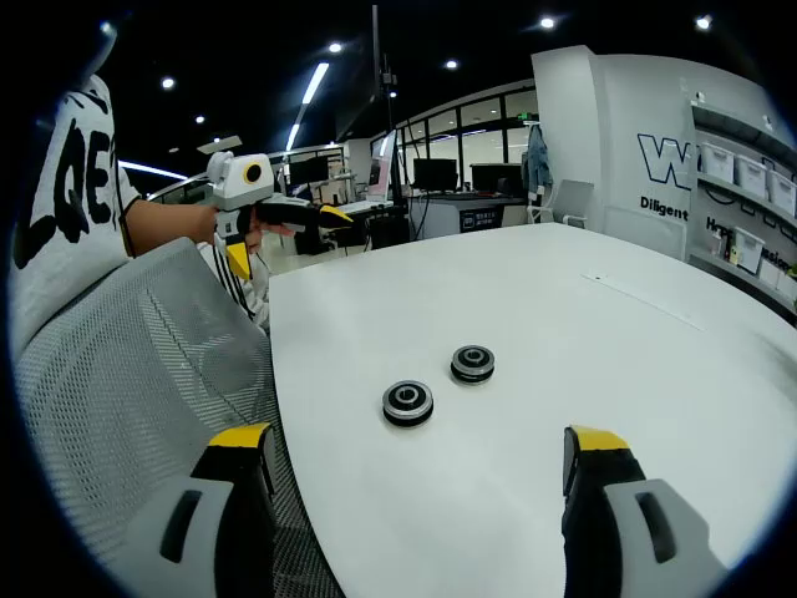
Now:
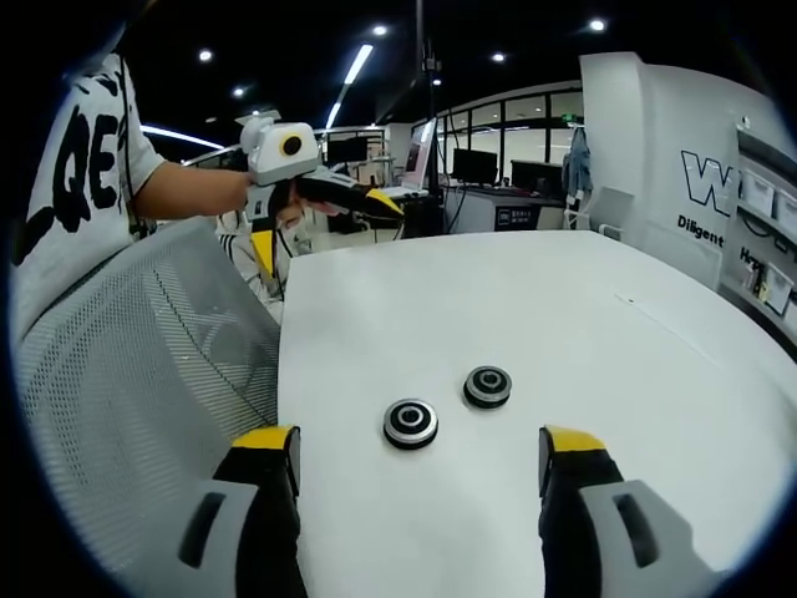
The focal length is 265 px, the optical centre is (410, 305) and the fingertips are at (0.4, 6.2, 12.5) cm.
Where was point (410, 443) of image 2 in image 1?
[409, 418]
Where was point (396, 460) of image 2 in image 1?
[397, 437]
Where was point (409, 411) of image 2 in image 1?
[405, 391]
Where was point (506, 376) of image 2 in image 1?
[488, 352]
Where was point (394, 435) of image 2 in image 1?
[393, 413]
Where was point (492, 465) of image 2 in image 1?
[487, 431]
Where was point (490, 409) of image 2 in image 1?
[477, 382]
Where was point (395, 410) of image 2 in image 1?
[392, 391]
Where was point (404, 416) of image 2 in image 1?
[401, 395]
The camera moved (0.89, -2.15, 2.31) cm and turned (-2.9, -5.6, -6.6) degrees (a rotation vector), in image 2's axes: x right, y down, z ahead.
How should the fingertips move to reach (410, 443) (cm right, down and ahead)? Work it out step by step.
In image 1: (409, 418)
Lens distortion: too large to triangulate
Depth ≈ 17.6 cm
Right of the camera ≈ 0.1 cm
Down from the camera ≈ 10.1 cm
Offset = (right, down, depth) - fingertips = (0.1, 10.1, 17.6) - (0.4, 6.2, 12.5) = (-0.3, 3.9, 5.1) cm
If I closed now, would that point be between the fingertips? no
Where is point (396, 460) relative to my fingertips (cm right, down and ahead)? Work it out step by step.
In image 1: (397, 437)
Lens distortion: too large to triangulate
Depth ≈ 17.6 cm
Right of the camera ≈ -1.0 cm
Down from the camera ≈ 11.7 cm
Offset = (right, down, depth) - fingertips = (-1.0, 11.7, 17.6) - (0.4, 6.2, 12.5) = (-1.4, 5.5, 5.1) cm
If I closed now, would that point be between the fingertips? no
